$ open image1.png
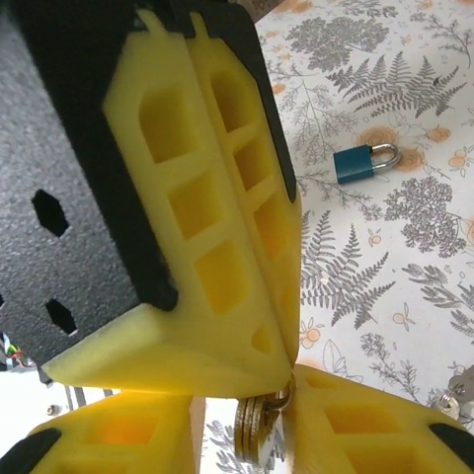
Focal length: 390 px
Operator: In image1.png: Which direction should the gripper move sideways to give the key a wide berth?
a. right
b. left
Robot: b
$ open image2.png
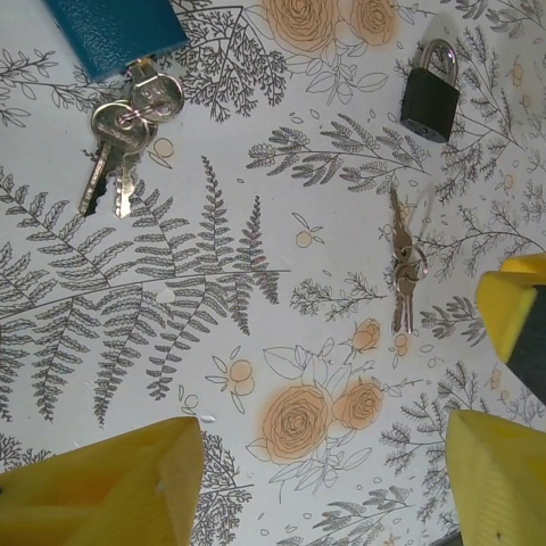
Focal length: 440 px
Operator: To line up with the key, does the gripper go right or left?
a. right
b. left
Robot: b
